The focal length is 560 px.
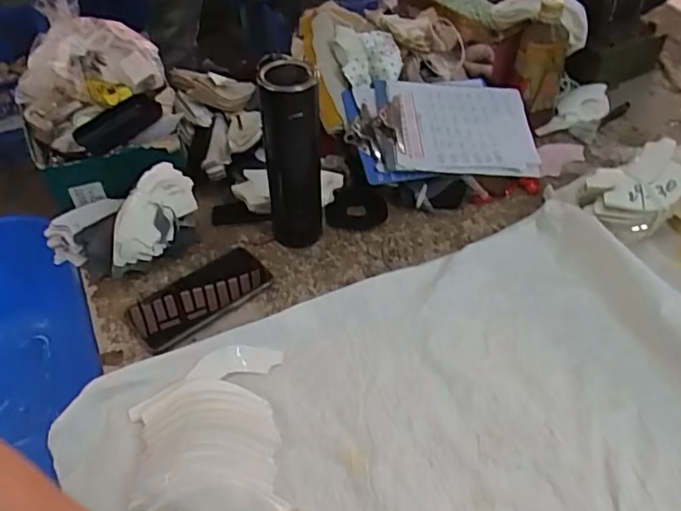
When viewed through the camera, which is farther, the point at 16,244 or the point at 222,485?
the point at 16,244

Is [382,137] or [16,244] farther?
[16,244]

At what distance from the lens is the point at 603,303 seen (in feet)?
2.092

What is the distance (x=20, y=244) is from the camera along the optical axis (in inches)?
34.05

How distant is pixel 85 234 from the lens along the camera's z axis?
2.232 feet

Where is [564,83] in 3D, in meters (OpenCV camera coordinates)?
(0.386, -0.296, 0.970)

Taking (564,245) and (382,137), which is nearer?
(564,245)

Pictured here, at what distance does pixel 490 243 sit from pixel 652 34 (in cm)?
55.9

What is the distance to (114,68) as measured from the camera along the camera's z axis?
76.4cm

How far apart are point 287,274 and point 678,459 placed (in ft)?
1.460

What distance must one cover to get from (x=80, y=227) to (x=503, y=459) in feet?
1.808

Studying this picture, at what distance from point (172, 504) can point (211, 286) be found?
0.264 meters

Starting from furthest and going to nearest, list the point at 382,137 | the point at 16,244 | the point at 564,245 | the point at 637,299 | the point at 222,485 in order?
the point at 16,244
the point at 382,137
the point at 564,245
the point at 637,299
the point at 222,485

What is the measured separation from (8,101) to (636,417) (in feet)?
6.591

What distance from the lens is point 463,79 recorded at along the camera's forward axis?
0.880 metres

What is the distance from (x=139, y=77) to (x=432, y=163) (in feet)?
1.361

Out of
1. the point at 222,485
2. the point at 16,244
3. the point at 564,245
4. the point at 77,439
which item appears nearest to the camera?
the point at 222,485

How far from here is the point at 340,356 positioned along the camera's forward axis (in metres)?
0.598

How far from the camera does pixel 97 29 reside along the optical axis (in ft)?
2.586

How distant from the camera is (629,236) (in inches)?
27.38

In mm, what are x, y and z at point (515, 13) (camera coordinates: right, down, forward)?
(268, -370, 862)

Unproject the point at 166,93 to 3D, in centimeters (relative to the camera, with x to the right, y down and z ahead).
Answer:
(-25.2, -23.5, 81.3)

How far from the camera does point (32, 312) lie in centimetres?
90.3
